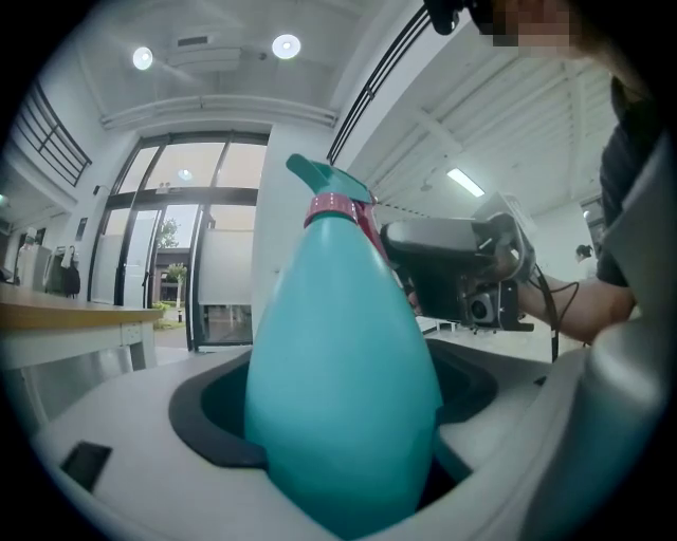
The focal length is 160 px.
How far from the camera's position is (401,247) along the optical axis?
11.4 centimetres

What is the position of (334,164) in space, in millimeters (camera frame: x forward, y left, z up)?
(2029, 78, 1486)

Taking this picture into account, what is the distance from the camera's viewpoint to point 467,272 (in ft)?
0.315

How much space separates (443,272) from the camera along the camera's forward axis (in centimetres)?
10.6

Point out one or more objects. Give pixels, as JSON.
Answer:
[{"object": "spray bottle", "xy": [339, 371]}]

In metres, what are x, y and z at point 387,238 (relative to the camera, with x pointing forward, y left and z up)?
(0.121, -0.037, 0.024)

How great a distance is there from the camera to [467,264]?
9.2 cm

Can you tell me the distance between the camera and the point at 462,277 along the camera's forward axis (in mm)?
100

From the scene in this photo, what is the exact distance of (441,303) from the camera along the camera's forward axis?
11.5 centimetres

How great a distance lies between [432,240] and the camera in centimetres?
10.0

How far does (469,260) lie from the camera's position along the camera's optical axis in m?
0.089
